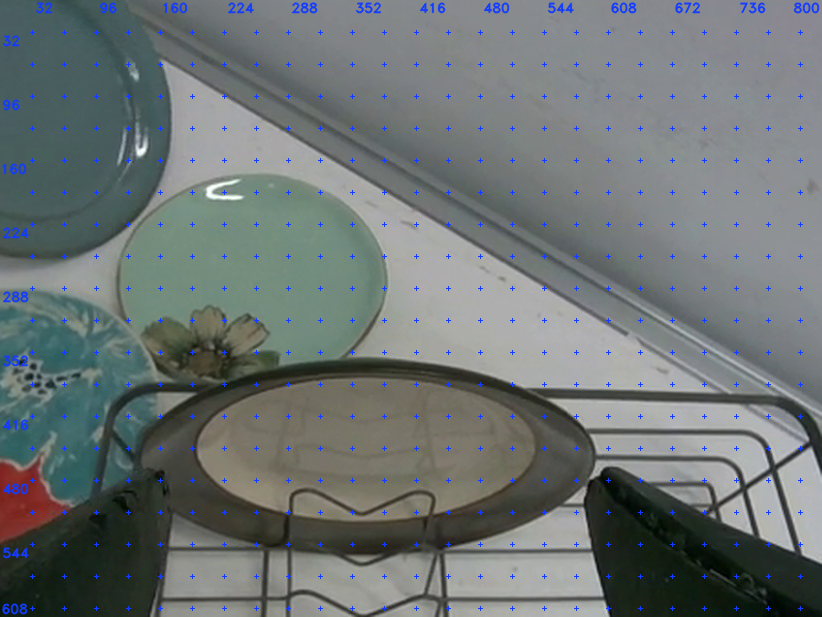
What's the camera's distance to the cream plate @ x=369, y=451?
~0.379 m
